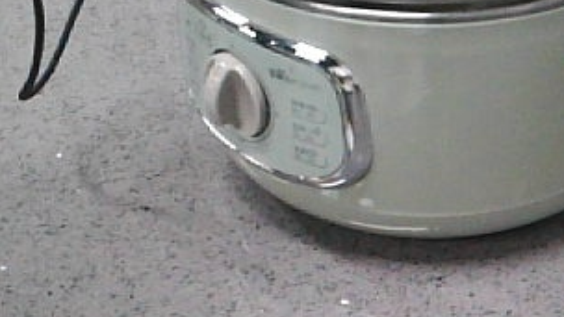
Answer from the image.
depth of the round knob at column 232, row 91: 39.5 centimeters.
the round knob at column 232, row 91 est. width: 2.8 centimeters.
